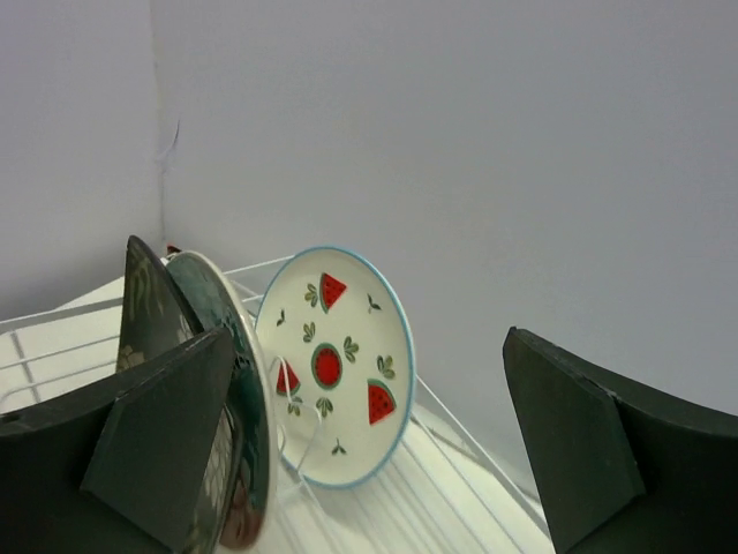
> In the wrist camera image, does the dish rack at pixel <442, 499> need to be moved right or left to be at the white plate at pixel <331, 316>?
left
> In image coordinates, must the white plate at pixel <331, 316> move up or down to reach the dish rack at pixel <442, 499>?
down
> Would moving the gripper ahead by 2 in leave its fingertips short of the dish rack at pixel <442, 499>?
no
